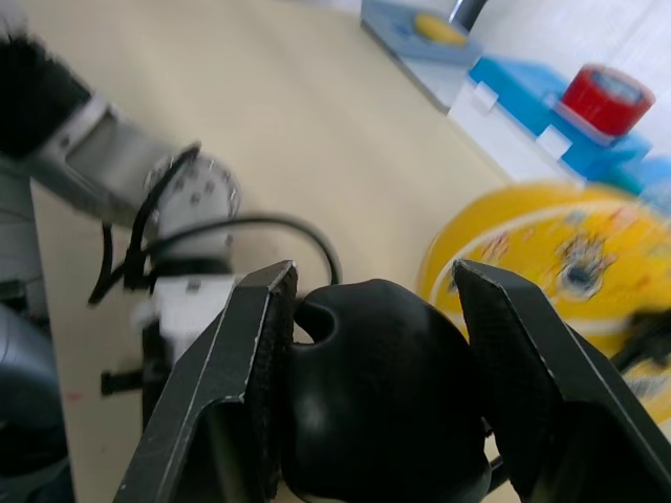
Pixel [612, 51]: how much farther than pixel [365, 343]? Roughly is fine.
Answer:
72 cm
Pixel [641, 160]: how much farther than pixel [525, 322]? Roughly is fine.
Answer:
46 cm
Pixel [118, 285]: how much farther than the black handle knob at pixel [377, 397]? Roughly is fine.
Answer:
21 cm
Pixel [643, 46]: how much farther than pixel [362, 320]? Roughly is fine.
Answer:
67 cm
